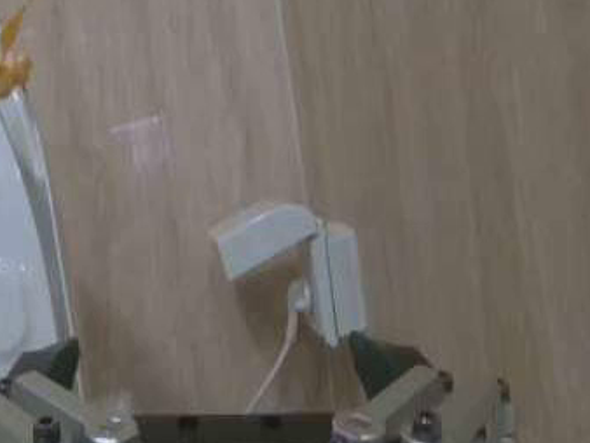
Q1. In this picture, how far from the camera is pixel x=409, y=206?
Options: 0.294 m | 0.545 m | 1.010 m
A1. 0.545 m

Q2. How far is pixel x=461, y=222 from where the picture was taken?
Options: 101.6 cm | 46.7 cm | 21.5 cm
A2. 46.7 cm

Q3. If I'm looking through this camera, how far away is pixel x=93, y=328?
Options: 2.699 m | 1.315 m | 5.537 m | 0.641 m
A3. 0.641 m

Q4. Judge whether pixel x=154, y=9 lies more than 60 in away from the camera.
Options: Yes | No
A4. No

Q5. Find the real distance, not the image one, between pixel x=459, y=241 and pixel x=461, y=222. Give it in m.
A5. 0.013 m

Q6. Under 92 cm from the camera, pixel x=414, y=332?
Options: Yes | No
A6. Yes

